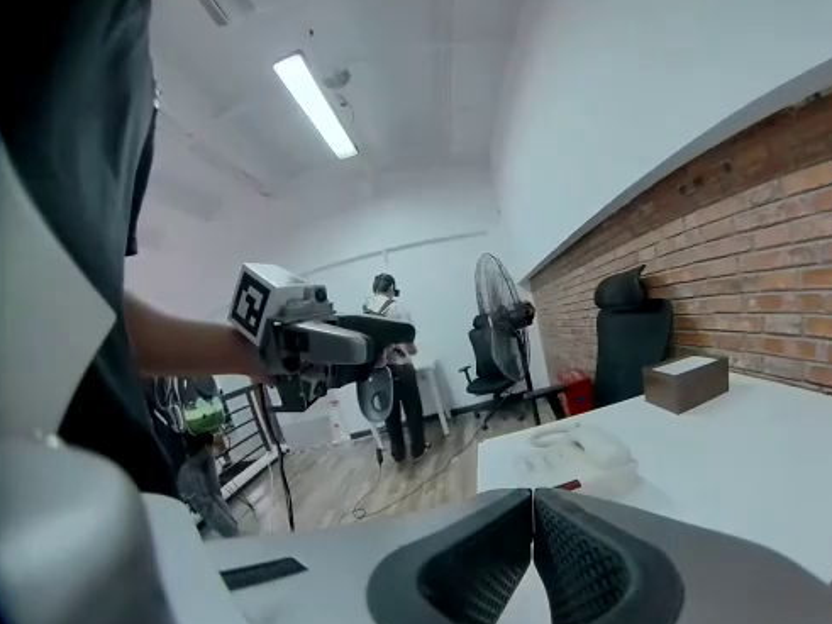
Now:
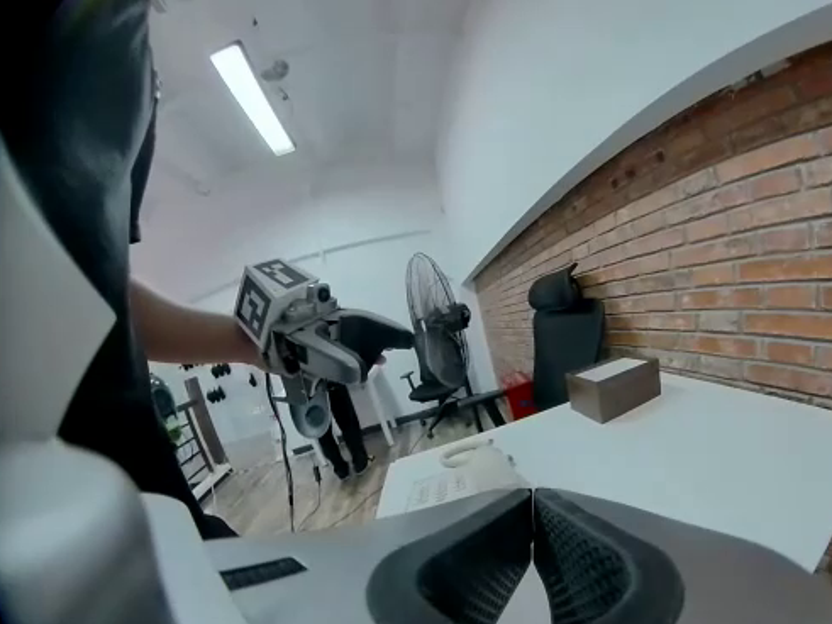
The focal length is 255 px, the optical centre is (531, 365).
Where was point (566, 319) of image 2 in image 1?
[633, 318]
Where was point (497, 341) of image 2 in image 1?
[552, 339]
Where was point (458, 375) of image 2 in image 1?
[518, 370]
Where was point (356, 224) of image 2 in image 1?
[417, 225]
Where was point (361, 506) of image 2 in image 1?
[419, 489]
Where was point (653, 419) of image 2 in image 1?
[721, 414]
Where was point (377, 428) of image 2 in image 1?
[434, 417]
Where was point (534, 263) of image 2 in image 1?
[598, 264]
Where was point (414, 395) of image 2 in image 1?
[471, 388]
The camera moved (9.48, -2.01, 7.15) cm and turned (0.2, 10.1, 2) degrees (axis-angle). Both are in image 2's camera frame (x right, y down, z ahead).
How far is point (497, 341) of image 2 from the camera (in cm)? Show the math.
Same point in image 1: (552, 339)
Lens distortion: small
Corrected for the turn = (552, 339) rotated by (-0.2, -10.1, -2) degrees = (506, 340)
Parallax in x = 506 - 497 = 9 px, too small to triangulate
Depth: about 264.3 cm
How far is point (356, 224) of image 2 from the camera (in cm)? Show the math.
Same point in image 1: (417, 225)
Lens distortion: too large to triangulate
Depth: about 243.2 cm
